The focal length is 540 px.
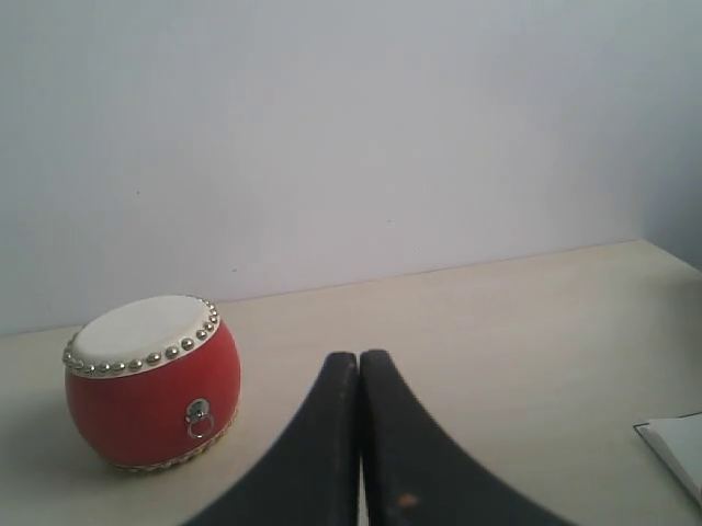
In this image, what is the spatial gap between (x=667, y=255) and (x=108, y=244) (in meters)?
0.697

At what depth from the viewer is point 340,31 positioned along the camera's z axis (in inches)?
23.38

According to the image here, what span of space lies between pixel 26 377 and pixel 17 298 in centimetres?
13.7

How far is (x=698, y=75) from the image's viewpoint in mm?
645

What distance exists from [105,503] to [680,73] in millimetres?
734

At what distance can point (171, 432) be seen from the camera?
16.20 inches

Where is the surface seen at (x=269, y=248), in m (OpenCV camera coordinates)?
(-0.102, 0.008, 0.691)

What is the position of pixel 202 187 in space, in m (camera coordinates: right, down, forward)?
(-0.176, -0.065, 0.652)

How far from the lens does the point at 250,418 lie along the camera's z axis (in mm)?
478

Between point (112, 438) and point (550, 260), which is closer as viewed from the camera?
point (112, 438)

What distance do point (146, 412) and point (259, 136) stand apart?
13.51 inches

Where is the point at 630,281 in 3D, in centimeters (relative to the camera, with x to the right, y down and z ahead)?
(32.7, 4.6, 63.4)

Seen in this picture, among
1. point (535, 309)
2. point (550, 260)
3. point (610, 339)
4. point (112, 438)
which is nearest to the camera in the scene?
point (112, 438)

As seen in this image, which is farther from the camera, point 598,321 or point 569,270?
point 569,270

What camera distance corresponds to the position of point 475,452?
1.338 feet

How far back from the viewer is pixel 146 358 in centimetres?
40.1

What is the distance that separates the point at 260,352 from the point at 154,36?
0.357 meters

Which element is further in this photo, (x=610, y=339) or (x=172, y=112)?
(x=172, y=112)

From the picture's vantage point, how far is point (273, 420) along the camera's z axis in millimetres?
473

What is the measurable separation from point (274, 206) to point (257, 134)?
0.299 feet

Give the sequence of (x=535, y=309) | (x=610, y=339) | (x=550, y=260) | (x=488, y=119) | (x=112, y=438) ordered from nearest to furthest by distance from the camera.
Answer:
(x=112, y=438), (x=610, y=339), (x=535, y=309), (x=488, y=119), (x=550, y=260)

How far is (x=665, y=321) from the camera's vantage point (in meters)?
0.546

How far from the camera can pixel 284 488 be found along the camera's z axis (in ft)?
0.227
